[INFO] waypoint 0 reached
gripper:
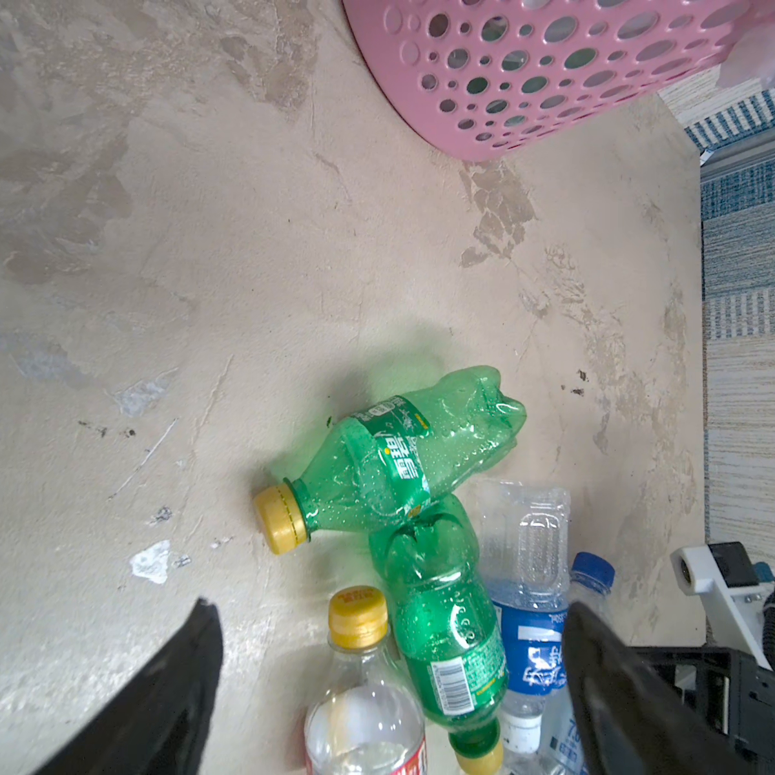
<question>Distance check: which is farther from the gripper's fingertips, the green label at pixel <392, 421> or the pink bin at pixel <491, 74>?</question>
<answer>The pink bin.</answer>
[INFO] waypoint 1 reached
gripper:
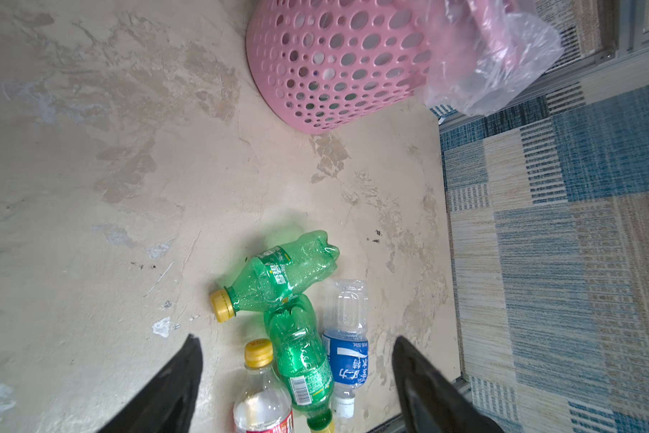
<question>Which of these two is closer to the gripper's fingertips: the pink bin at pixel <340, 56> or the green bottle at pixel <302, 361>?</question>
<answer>The green bottle.</answer>
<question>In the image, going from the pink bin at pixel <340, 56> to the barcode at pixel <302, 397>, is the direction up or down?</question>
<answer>Down.</answer>
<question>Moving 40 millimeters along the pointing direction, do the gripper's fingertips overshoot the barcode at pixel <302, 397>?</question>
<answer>Nope.</answer>
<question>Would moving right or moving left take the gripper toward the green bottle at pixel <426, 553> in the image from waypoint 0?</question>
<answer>Right.</answer>
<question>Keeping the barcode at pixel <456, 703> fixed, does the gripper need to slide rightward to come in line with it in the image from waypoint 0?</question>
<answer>Yep.</answer>
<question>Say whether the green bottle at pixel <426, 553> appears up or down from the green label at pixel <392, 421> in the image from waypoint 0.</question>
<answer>Down.</answer>
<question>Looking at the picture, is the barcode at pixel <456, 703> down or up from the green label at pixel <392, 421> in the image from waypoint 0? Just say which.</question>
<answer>Down.</answer>
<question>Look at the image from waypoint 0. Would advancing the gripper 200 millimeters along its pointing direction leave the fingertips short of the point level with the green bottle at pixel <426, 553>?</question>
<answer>Nope.</answer>
